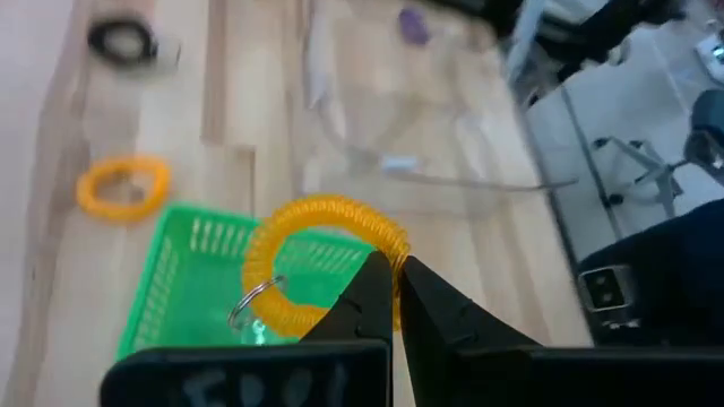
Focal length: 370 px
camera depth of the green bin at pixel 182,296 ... 249mm
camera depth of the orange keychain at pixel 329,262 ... 288mm
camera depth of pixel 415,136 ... 414mm
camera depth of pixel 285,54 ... 384mm
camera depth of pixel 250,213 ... 291mm
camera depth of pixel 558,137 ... 2201mm
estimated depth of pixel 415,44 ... 483mm
